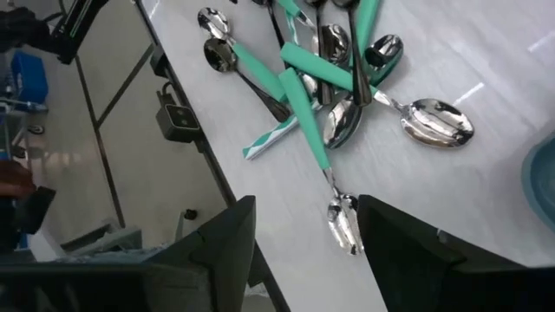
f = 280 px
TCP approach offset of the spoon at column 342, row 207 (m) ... 0.14
